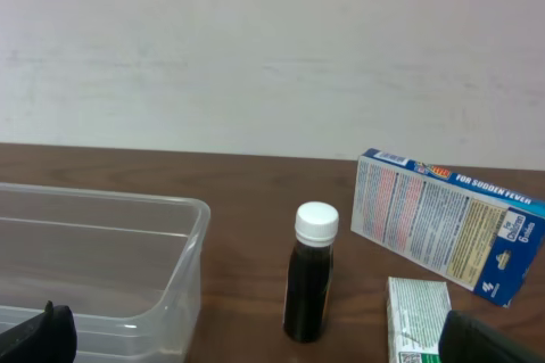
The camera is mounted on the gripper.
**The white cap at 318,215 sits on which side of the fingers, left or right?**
right

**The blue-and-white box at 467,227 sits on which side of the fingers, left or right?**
right

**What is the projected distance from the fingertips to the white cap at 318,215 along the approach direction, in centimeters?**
15.4 centimeters

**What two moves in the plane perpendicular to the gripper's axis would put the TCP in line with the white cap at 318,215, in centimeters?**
4.0 centimeters right, then 4.1 centimeters down

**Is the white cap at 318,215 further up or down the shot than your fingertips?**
up

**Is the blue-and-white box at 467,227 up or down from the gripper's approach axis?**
down

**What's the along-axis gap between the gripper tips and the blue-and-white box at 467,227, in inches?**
8.6 inches

